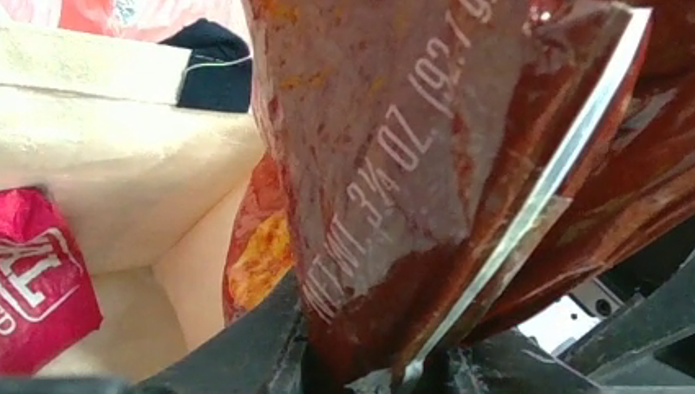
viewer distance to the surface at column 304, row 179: 9.3 centimeters
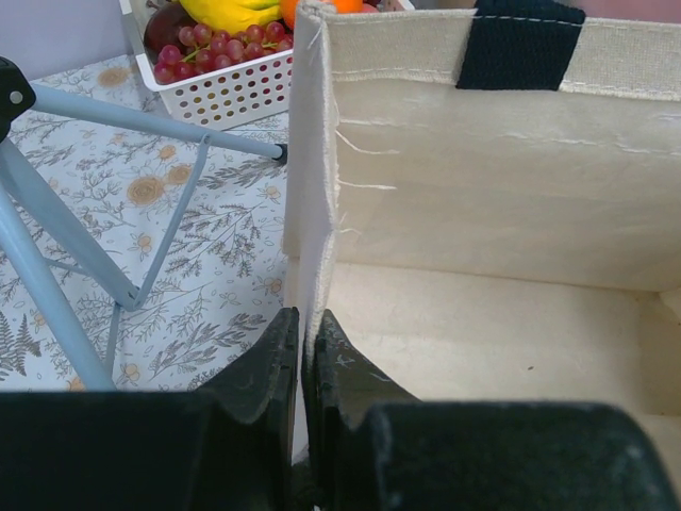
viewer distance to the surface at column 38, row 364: 38.2 centimeters
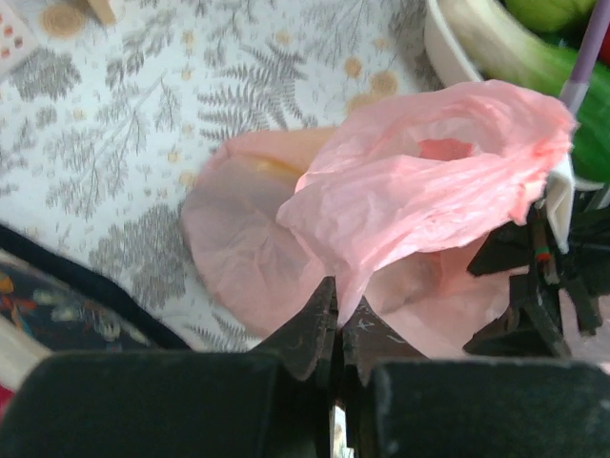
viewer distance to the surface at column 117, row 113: 41.4 centimeters
